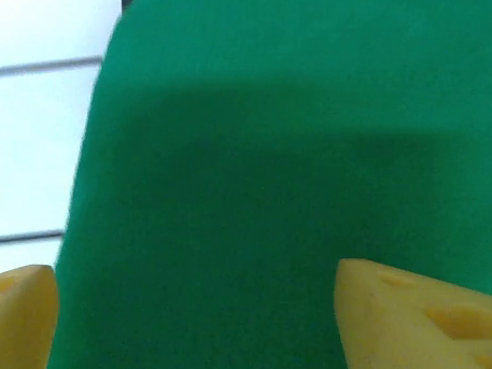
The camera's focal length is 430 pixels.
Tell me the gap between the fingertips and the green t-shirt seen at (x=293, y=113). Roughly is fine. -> The fingertips are 0.06 metres from the green t-shirt seen at (x=293, y=113).
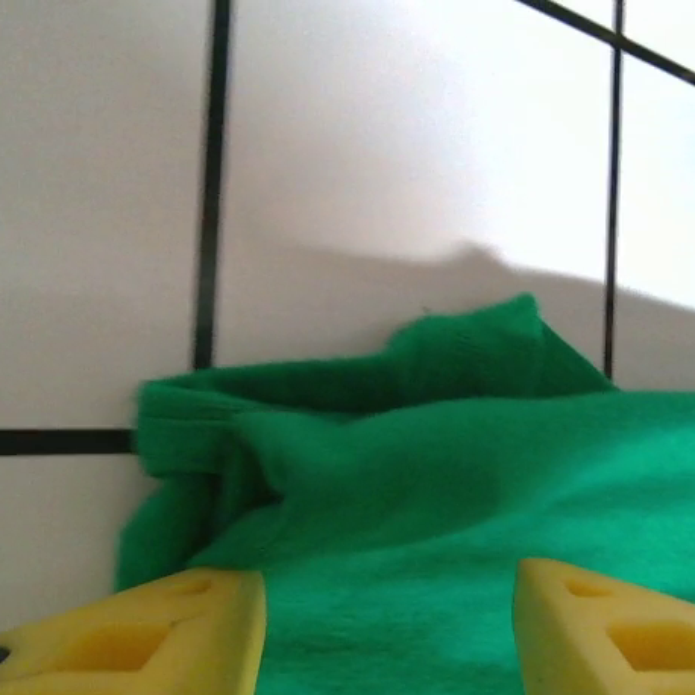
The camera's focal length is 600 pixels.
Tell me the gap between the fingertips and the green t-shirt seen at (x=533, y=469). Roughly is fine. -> The fingertips are 0.03 metres from the green t-shirt seen at (x=533, y=469).
